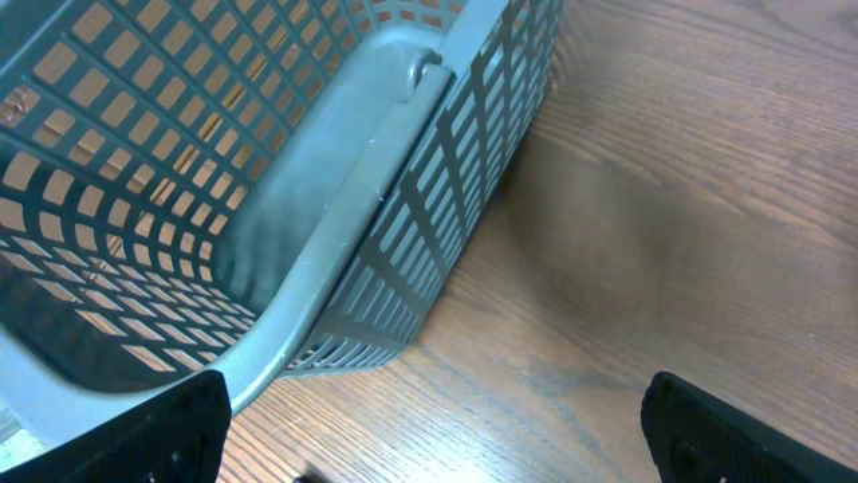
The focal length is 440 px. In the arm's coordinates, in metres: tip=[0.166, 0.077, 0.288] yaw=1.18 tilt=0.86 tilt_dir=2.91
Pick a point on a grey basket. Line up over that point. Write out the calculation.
Grey basket: pixel (258, 145)
Spot straight below the gripper: (494, 416)
Error right in the picture ≈ -0.225 m
Error up in the picture ≈ 0.253 m
Picture right, in the arm's axes = (cos(yaw), sin(yaw)) = (cos(1.18), sin(1.18)) = (0.381, 0.925)
Picture up, in the arm's axes = (-sin(yaw), cos(yaw)) = (-0.925, 0.381)
Move = error right · picture right + error up · picture up = -0.225 · (0.381, 0.925) + 0.253 · (-0.925, 0.381) = (-0.320, -0.112) m
Target = tip + move = (0.166, 0.077) + (-0.320, -0.112) = (-0.154, -0.035) m
Length of the move = √((-0.320)² + (-0.112)²) = 0.339 m
Lined up before the move (within 0.02 m)? 0.339 ≥ 0.02, so no
